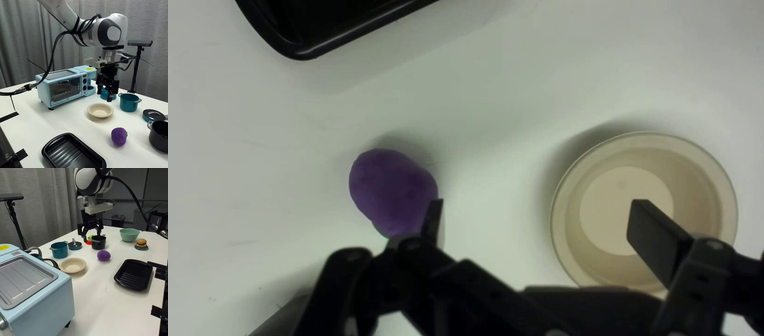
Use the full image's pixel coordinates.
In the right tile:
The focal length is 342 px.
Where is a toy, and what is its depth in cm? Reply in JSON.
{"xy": [391, 186], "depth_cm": 27.8}
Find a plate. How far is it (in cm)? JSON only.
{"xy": [605, 210], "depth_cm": 33.1}
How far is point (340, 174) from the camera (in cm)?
34.3
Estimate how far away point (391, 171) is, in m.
0.282
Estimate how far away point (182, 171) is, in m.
0.352
